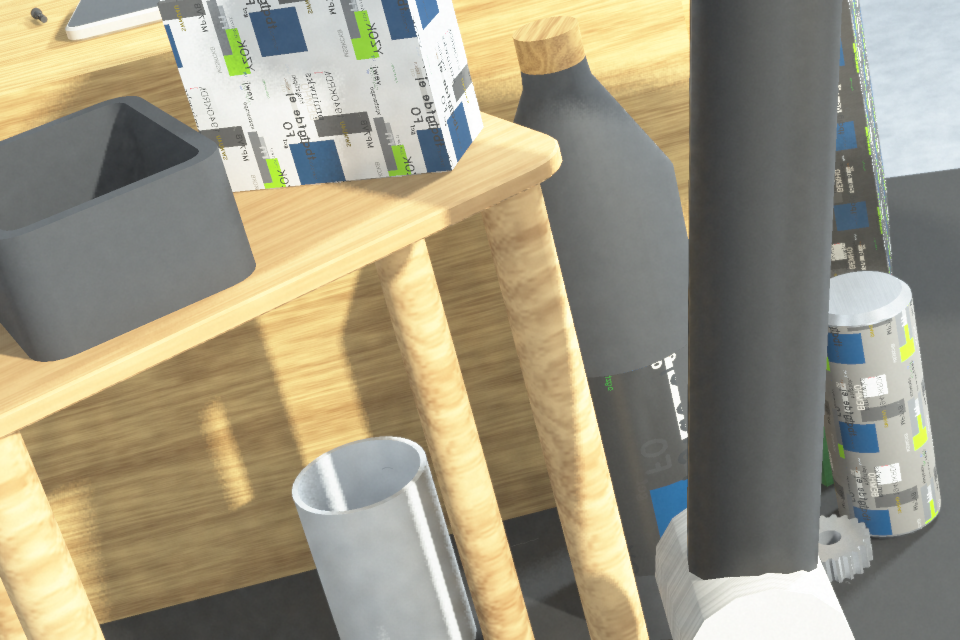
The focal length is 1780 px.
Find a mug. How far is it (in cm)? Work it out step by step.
Location: (383, 543)
Opposite edges: (317, 568), (447, 530)
Size in the image = √((447 - 317)² + (568 - 530)²) = 135 px
Physical size ≈ 6.8 cm
Distance from the camera = focal length · physical size / size in the image = 1780 · 6.8 / 135 = 89.7 cm
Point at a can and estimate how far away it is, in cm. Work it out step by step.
Location: (878, 407)
Opposite edges: (855, 272), (893, 537)
Size in the image = √((893 - 855)² + (537 - 272)²) = 268 px
Physical size ≈ 14.0 cm
Distance from the camera = focal length · physical size / size in the image = 1780 · 14.0 / 268 = 93.0 cm
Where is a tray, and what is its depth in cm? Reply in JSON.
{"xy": [115, 235], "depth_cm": 61.2}
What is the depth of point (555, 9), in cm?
89.8
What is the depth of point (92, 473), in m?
0.985
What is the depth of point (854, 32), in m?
1.046
